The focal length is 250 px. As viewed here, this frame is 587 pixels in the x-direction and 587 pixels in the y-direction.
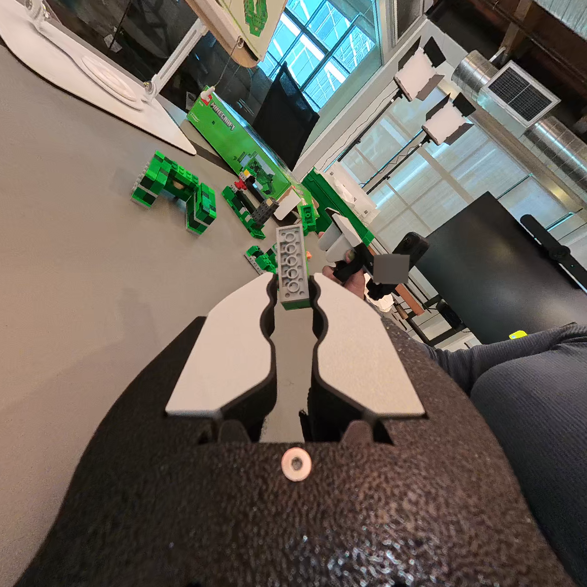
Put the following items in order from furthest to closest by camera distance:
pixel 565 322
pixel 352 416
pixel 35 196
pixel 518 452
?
pixel 565 322, pixel 518 452, pixel 35 196, pixel 352 416

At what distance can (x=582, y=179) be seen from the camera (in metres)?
2.720

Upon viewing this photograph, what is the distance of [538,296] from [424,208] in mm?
2120

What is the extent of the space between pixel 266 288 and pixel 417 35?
5.162 m

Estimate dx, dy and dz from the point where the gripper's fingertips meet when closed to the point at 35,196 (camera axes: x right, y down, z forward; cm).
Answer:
(-16.3, -5.2, 1.2)

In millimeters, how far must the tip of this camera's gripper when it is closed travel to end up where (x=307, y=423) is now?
137

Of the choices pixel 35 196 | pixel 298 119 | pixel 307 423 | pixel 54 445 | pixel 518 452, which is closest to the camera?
pixel 54 445

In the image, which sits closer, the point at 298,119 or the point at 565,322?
the point at 298,119

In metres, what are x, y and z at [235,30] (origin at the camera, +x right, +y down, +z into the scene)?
(-0.080, -0.363, 0.340)

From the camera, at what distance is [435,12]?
3.270 meters

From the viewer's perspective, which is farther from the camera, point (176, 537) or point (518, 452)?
point (518, 452)

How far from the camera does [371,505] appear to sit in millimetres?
44

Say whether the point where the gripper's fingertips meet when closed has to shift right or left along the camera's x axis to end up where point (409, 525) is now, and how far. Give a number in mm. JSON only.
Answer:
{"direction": "right", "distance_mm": 20}

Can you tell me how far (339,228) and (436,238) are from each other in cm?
281.1

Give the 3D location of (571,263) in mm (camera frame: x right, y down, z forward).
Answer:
(2526, -270, 2235)

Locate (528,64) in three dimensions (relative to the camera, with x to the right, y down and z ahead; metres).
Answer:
(2.872, -2.794, 3.006)

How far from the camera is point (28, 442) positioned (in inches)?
3.60

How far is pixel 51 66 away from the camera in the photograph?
25.7 cm

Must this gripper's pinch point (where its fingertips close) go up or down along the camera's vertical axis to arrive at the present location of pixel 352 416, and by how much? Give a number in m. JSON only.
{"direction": "down", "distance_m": 0.042}

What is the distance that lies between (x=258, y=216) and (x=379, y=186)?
177.72 inches

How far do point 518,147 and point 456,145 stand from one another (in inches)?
30.05

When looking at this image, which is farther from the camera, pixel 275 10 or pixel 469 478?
pixel 275 10

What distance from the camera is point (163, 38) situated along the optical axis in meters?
2.348

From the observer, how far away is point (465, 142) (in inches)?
146.00

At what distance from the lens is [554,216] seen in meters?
3.398

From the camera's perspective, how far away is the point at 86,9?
8.004ft

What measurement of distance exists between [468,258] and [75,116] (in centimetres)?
315.8
